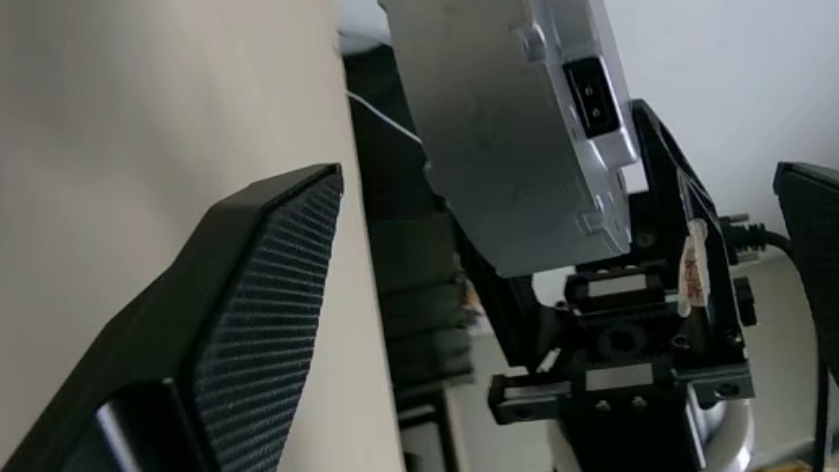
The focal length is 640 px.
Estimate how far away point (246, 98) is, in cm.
31.7
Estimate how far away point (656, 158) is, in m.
0.18
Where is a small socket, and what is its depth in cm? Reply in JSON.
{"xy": [578, 90], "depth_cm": 11.1}
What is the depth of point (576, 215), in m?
0.11
